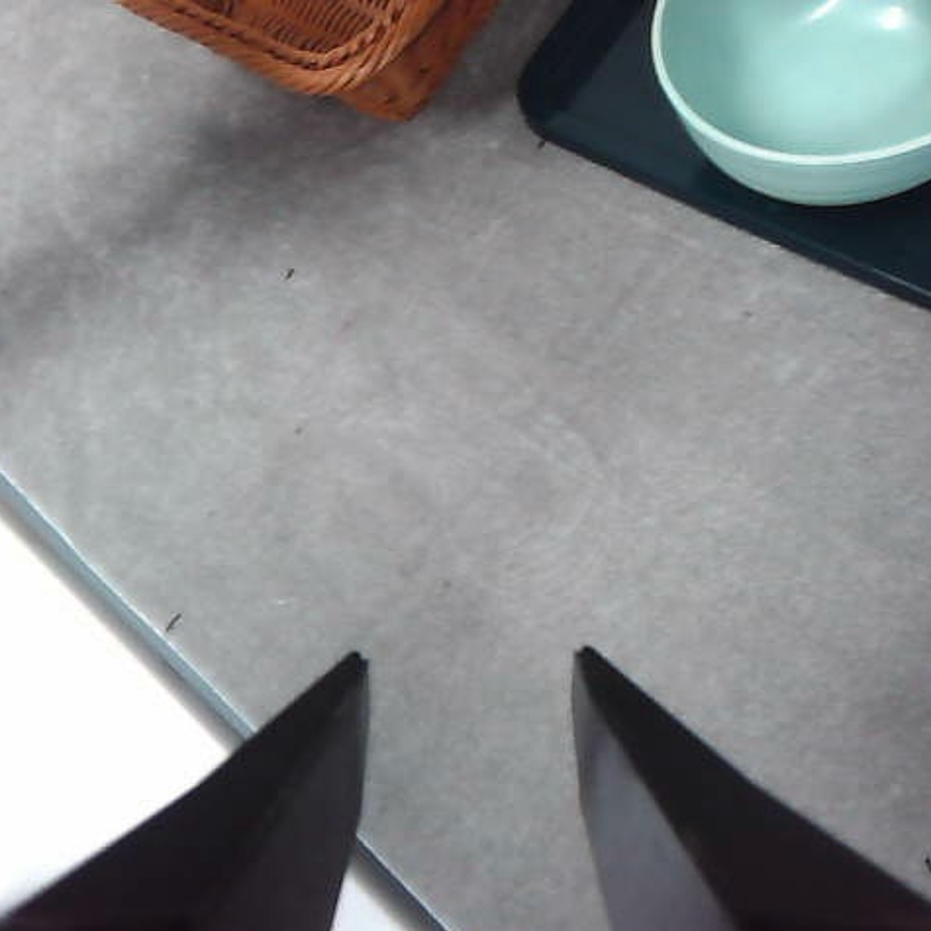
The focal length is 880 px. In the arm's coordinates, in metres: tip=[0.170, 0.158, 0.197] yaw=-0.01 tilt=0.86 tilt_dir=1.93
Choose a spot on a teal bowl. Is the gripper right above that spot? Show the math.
Teal bowl: at (828, 102)
Going straight down, the gripper lands at: (683, 777)
Offset right in the image: about 0.075 m
Offset up in the image: about 0.231 m
Image right, in the arm's axes = (cos(yaw), sin(yaw)) = (cos(-0.01), sin(-0.01)) = (1.000, -0.010)
Image up, in the arm's axes = (-sin(yaw), cos(yaw)) = (0.010, 1.000)
Move = offset right * image right + offset up * image up = 0.075 * (1.000, -0.010) + 0.231 * (0.010, 1.000) = (0.077, 0.230) m
Target = tip + move = (0.170, 0.158) + (0.077, 0.230) = (0.247, 0.388) m
Distance to move = sqrt(0.077^2 + 0.230^2) = 0.243 m
Lined up (within 0.02 m)? 0.243 >= 0.02, so no
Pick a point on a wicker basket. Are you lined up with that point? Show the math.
Wicker basket: at (379, 53)
Going straight down, the gripper lands at: (683, 777)
Offset right in the image: about -0.078 m
Offset up in the image: about 0.252 m
Image right, in the arm's axes = (cos(yaw), sin(yaw)) = (cos(-0.01), sin(-0.01)) = (1.000, -0.010)
Image up, in the arm's axes = (-sin(yaw), cos(yaw)) = (0.010, 1.000)
Move = offset right * image right + offset up * image up = -0.078 * (1.000, -0.010) + 0.252 * (0.010, 1.000) = (-0.075, 0.253) m
Target = tip + move = (0.170, 0.158) + (-0.075, 0.253) = (0.095, 0.411) m
Distance to move = sqrt((-0.075)^2 + 0.253^2) = 0.264 m
Lined up (within 0.02 m)? 0.264 >= 0.02, so no
